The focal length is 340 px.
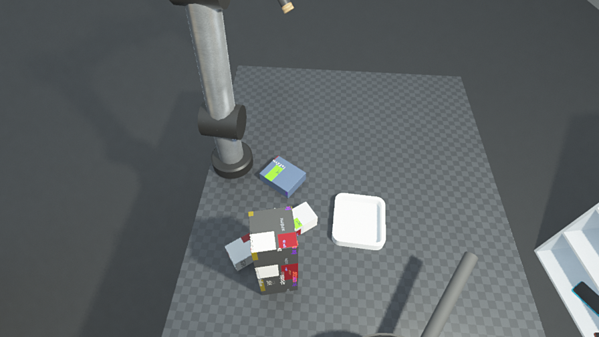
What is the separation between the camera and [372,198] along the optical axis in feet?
2.501

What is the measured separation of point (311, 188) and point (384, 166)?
0.629ft

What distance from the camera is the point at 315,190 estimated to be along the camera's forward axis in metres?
0.800

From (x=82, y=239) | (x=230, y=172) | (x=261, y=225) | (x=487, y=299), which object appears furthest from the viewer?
(x=82, y=239)

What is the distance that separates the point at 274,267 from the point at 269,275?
0.037 m

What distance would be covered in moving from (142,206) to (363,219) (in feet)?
3.977

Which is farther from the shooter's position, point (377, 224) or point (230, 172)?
point (230, 172)

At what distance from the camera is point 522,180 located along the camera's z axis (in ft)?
5.575

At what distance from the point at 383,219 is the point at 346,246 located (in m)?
0.098

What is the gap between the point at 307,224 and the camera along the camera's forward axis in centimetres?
71.6

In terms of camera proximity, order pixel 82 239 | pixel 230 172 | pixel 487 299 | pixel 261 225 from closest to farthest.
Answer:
1. pixel 261 225
2. pixel 487 299
3. pixel 230 172
4. pixel 82 239

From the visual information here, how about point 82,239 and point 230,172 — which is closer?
point 230,172

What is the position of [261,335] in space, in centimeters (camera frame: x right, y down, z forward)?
(-6.9, 29.9, 61.4)

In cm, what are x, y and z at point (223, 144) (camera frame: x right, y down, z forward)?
(-16.4, -5.3, 74.3)

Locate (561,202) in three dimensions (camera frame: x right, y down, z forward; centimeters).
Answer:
(124.1, 16.0, 162.5)

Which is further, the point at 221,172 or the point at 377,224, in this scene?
the point at 221,172

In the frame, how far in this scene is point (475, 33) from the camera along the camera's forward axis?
246.2 cm

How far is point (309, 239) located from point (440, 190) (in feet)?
1.092

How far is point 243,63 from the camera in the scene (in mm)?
2240

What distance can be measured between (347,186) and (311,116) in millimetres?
244

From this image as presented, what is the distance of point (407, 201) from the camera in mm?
783

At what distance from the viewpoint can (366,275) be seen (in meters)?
0.681

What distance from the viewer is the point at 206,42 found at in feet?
1.868
